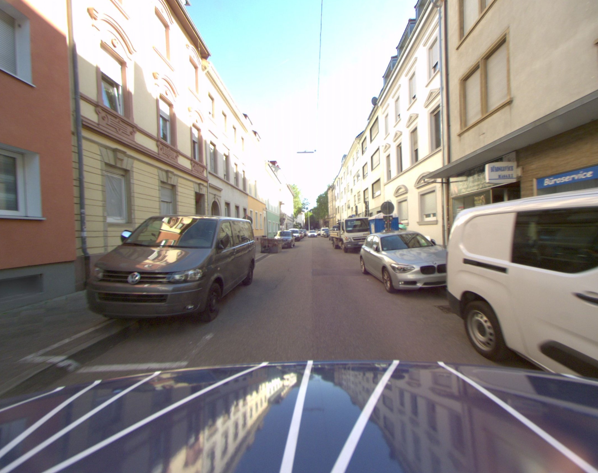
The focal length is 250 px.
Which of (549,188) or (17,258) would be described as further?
(549,188)

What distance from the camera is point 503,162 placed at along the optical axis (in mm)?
7512

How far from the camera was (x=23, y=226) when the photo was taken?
5286 mm

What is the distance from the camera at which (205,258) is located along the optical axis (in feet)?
14.8

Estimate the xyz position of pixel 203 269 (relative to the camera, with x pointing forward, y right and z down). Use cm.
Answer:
(430, -157, 55)

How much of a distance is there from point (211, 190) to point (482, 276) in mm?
14516

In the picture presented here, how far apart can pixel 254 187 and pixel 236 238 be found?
20.8m

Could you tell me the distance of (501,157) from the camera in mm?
7221

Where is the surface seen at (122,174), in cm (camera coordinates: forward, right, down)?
(836, -563, -196)

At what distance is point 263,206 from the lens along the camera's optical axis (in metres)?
30.9

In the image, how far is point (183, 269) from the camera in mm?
4124

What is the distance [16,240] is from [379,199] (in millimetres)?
21758

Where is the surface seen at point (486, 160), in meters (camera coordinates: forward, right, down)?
(7.53, 5.78, -2.34)

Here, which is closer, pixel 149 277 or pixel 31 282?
pixel 149 277

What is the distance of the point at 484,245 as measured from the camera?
274cm

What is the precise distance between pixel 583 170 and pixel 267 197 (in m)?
30.1

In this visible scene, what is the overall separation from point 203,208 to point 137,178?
207 inches

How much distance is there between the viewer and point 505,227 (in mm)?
2462

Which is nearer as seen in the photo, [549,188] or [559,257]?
[559,257]

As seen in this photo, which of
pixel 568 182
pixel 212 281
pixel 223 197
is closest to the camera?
pixel 212 281

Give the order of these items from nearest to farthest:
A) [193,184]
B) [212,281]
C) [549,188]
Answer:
[212,281] < [549,188] < [193,184]

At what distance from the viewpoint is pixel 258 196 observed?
2801cm

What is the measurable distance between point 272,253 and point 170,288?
565 inches
